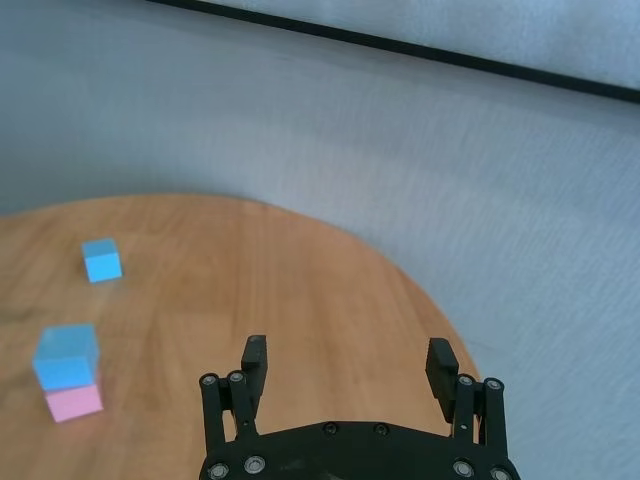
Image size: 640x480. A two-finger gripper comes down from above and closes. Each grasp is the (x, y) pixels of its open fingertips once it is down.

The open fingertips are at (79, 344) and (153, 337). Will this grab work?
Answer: No

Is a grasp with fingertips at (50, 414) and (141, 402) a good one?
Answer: No

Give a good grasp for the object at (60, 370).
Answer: [[29, 378], [115, 369]]

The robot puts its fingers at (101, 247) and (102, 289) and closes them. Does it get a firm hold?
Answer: Yes

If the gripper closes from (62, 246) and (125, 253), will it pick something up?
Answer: No

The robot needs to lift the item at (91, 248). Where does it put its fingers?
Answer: [[74, 272], [129, 261]]

